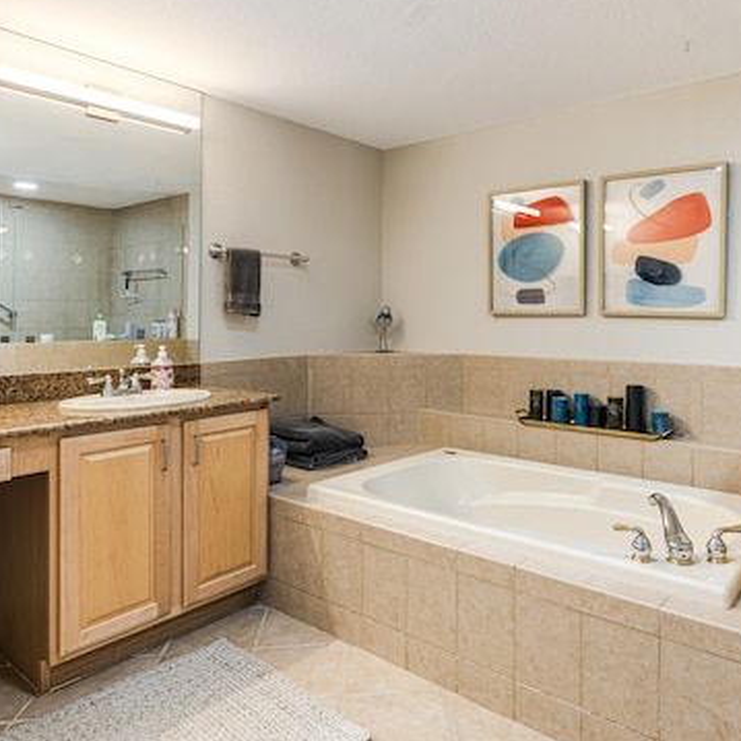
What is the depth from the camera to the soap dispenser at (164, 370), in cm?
268.0
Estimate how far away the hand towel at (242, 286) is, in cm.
310.5
